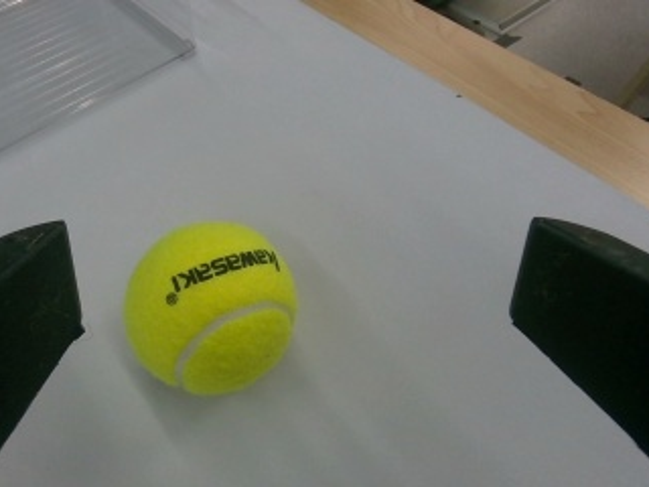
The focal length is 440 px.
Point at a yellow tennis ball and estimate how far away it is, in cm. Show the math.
Pixel: (211, 293)
Edges: (193, 392), (226, 223)
Size in pixels = sqrt((226 - 193)**2 + (392 - 223)**2) = 172 px
True size ~ 6.3 cm
Distance from the camera = focal length * true size / size in pixels = 440 * 6.3 / 172 = 16.1 cm
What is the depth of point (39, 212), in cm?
24.3
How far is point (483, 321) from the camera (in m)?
0.207
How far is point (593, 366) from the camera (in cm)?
7.2
